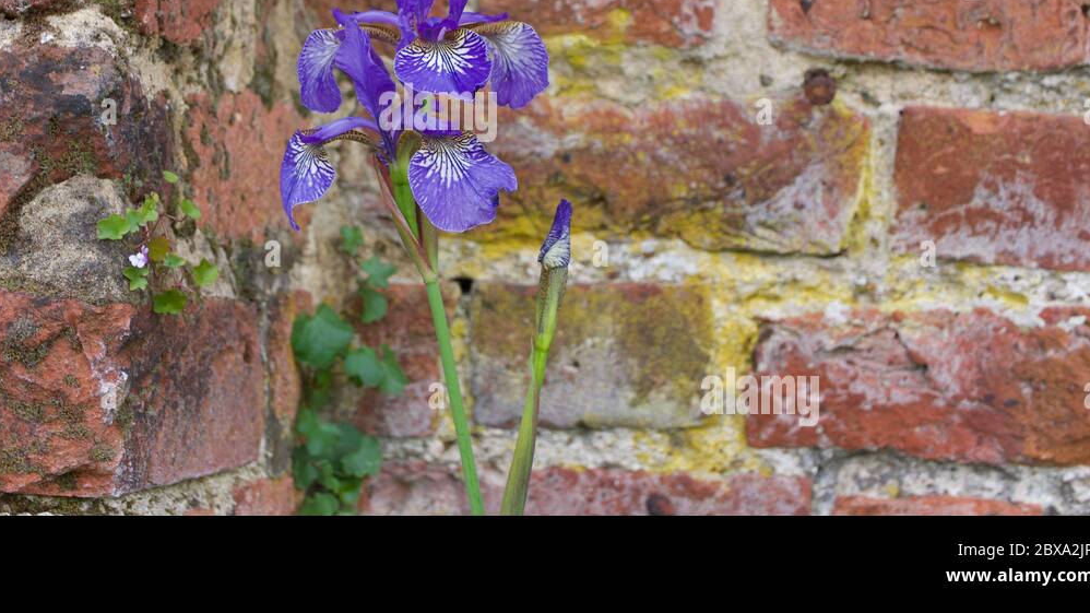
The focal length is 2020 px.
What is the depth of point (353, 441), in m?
1.106
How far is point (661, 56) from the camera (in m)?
1.089
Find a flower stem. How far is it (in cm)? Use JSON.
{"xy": [455, 396], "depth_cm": 88.5}
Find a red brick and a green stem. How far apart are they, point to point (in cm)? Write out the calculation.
Red brick: at (42, 391), depth: about 90.8 cm
Green stem: at (533, 393), depth: about 87.9 cm
Difference across the image: about 22.0 cm
Depth difference = 90.8 - 87.9 = 2.9 cm
Distance = sqrt(difference across the image^2 + depth difference^2) = sqrt(22.0^2 + 2.9^2) = 22.2 cm
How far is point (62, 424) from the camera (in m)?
0.907
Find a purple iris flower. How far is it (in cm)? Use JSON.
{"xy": [419, 69], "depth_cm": 84.8}
